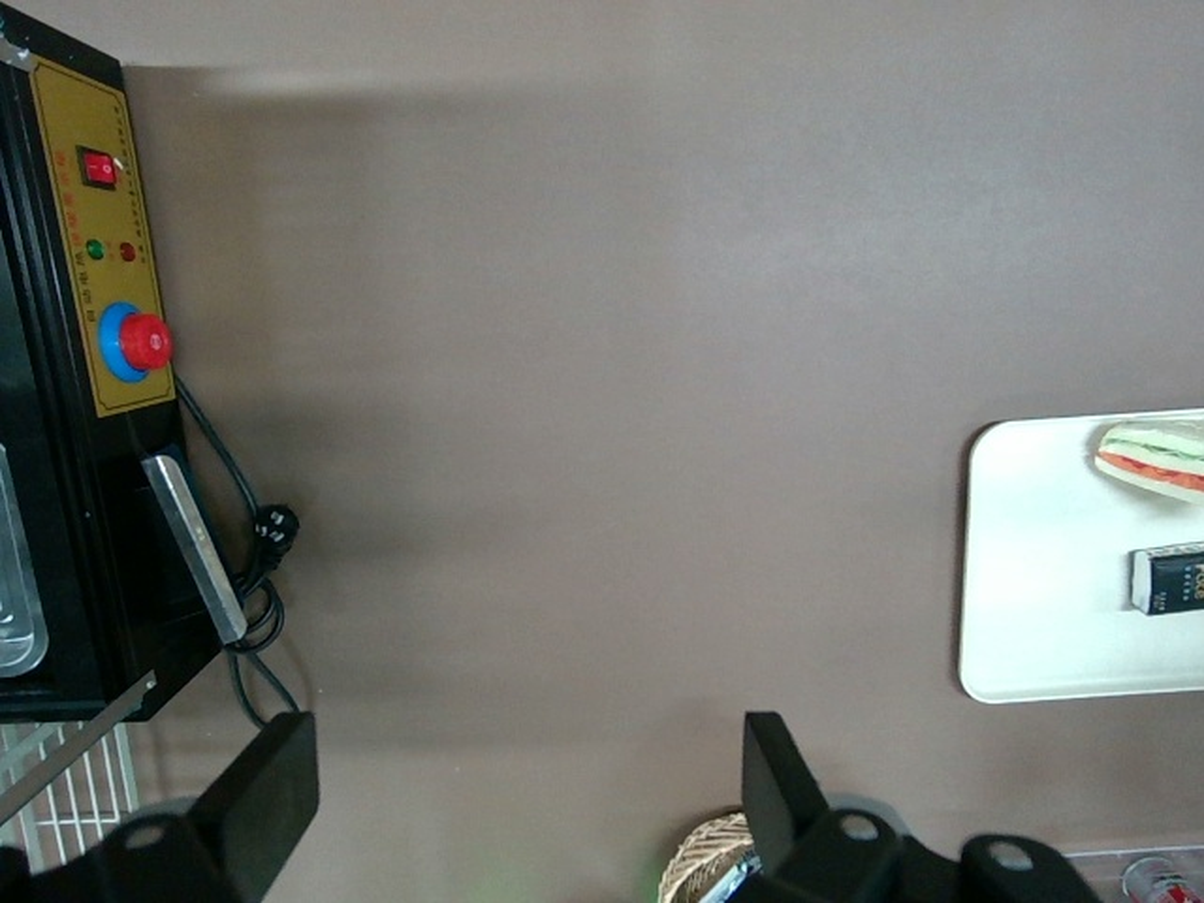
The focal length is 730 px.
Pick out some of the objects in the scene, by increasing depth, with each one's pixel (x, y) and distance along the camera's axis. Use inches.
1. sandwich: [1161, 458]; 22.3 in
2. white tray: [1048, 614]; 25.3 in
3. wicker basket: [715, 847]; 25.6 in
4. white wire rack: [74, 811]; 26.1 in

